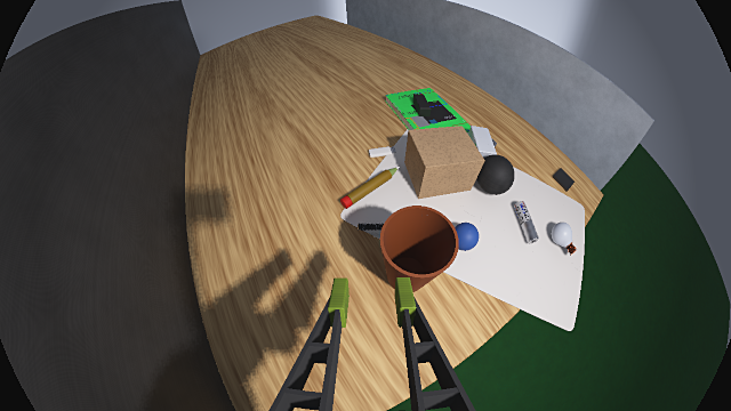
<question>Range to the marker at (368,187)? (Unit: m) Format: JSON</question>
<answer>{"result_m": 0.371}</answer>
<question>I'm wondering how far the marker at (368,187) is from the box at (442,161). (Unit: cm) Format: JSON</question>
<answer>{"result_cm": 11.9}</answer>
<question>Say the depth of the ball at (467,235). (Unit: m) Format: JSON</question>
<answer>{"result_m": 0.295}</answer>
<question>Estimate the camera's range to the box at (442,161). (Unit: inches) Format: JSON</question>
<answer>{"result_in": 12.6}</answer>
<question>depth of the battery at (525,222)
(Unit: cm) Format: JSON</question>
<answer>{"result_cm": 32.3}</answer>
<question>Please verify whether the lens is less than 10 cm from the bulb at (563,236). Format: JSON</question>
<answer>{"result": false}</answer>
